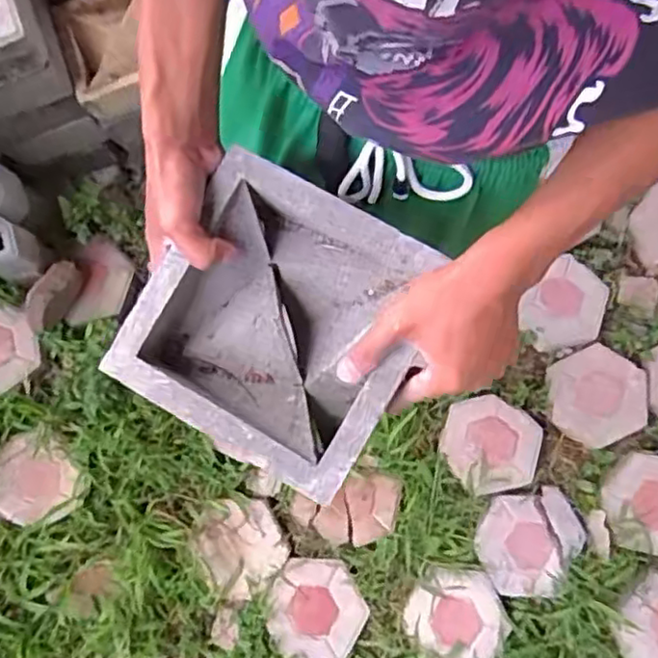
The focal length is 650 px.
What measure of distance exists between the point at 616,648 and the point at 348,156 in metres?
1.202

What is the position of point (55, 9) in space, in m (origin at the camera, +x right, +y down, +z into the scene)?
(-0.502, -0.587, 1.197)

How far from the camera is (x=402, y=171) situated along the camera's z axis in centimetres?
50.8

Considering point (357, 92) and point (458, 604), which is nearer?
point (357, 92)

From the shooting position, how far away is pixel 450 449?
1356 millimetres

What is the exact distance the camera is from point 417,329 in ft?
1.443

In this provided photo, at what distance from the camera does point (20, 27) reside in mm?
1059

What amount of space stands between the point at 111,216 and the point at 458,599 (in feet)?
3.535

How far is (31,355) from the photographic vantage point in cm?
142.5

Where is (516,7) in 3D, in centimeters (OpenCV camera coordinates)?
(8.3, -14.2, 28.9)

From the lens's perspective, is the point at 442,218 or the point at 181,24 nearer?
the point at 181,24

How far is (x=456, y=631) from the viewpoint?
1.279 metres

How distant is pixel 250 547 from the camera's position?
4.383 ft

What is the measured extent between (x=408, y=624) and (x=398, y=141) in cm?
113.1

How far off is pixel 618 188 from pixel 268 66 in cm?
29.5

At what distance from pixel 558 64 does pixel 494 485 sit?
1133 millimetres

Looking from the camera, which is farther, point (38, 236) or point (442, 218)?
point (38, 236)

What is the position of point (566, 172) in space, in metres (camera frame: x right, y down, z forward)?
(0.148, -0.097, 0.406)

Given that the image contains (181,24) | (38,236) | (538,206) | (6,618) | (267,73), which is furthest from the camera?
(38,236)

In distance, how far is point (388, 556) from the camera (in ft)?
4.320

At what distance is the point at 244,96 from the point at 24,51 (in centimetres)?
68.6

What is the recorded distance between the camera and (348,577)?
4.316 ft

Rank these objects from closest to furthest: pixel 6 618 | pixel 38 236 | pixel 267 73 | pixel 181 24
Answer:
pixel 181 24 < pixel 267 73 < pixel 6 618 < pixel 38 236
